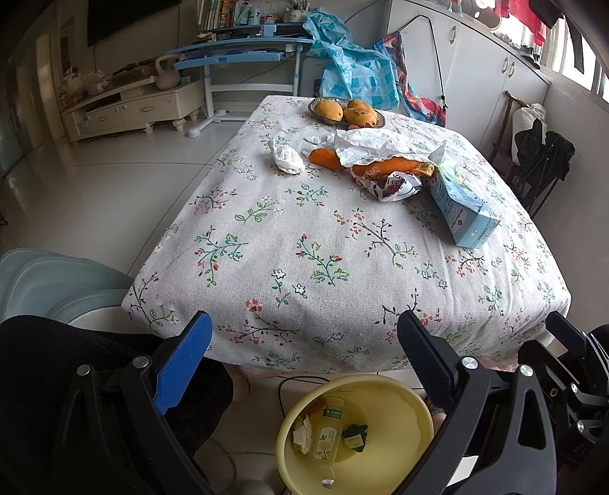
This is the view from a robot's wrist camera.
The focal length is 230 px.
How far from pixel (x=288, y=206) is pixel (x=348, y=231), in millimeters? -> approximately 61 millimeters
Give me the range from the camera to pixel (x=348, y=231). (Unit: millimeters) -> approximately 206 millimeters
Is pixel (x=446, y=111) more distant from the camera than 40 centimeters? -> yes
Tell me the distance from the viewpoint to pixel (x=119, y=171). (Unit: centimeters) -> approximately 100.1 centimeters
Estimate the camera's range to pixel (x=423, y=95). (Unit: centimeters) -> approximately 99.5 centimeters
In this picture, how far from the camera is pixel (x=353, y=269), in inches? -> approximately 7.0 inches
